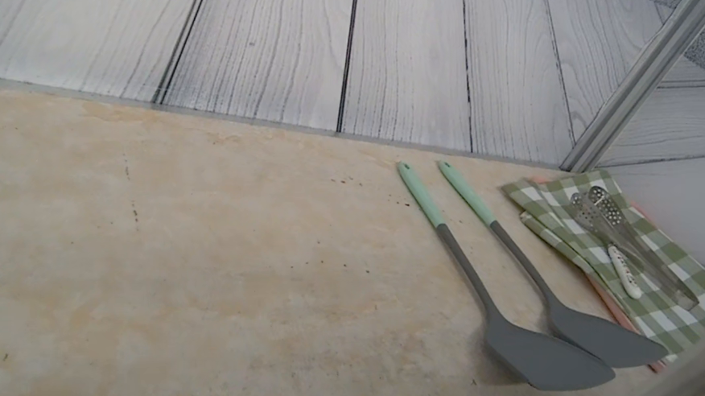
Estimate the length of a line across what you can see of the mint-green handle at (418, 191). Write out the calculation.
Actual size ~ 8.9 cm
Edge pixels: (400, 162), (439, 224)
Size in pixels = sqrt((439 - 400)**2 + (224 - 162)**2) = 73 px
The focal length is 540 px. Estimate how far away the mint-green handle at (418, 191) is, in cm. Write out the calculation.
Depth = focal length * actual size / size in pixels = 540 * 8.9 / 73 = 65.8 cm
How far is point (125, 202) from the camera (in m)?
0.449
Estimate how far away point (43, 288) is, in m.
0.363
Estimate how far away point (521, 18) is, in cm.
69.1
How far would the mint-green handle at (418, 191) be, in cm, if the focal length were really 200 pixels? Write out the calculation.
Depth = focal length * actual size / size in pixels = 200 * 8.9 / 73 = 24.4 cm
